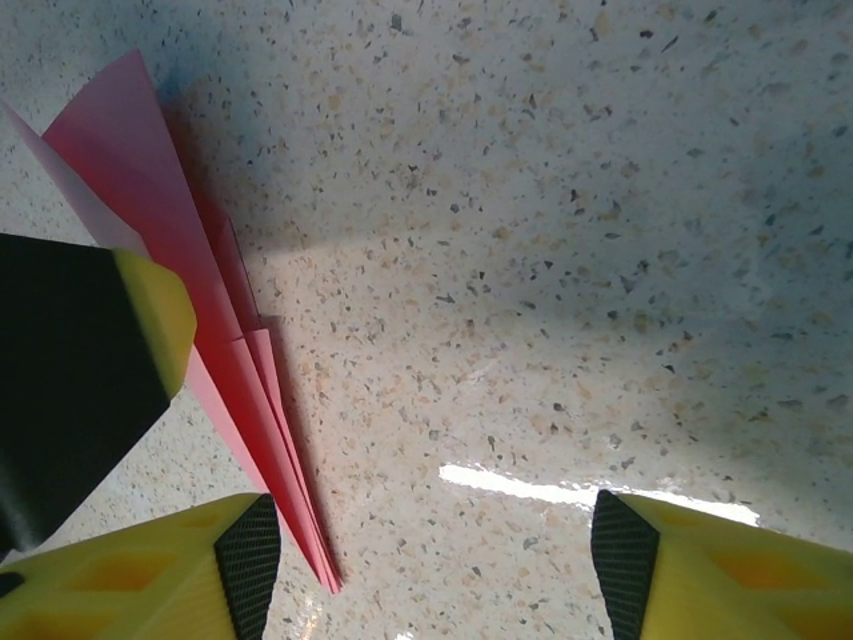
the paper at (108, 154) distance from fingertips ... 7in.
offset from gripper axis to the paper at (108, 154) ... Left 5in, up 2in.
